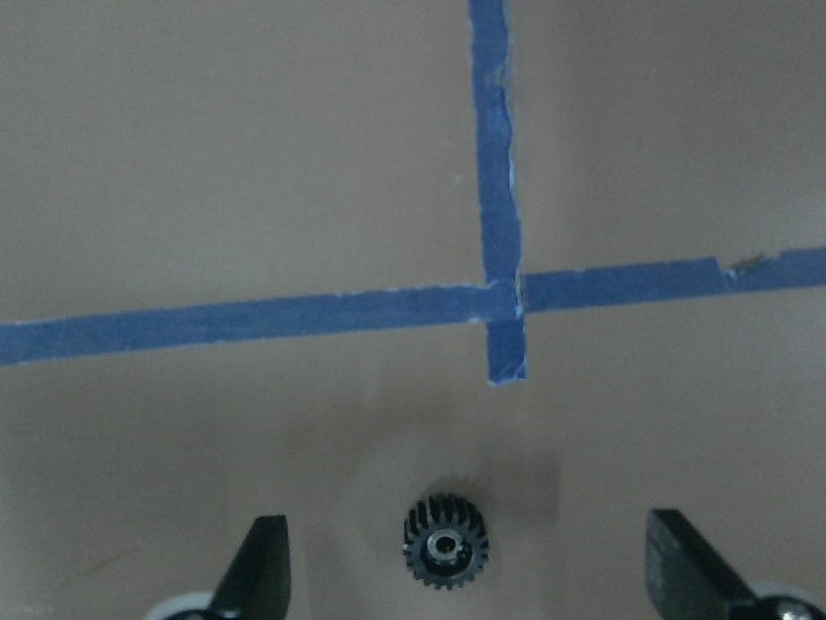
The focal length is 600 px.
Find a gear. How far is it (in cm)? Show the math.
Location: (445, 536)
Edge pixels: (446, 495), (446, 587)
Span in pixels = 587 - 495 = 92 px
True span: about 2.3 cm
Depth = focal length * true span / span in pixels = 600 * 2.3 / 92 = 15.0 cm
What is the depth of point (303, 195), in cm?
14.3
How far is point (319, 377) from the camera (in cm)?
15.1
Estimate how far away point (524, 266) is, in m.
0.149
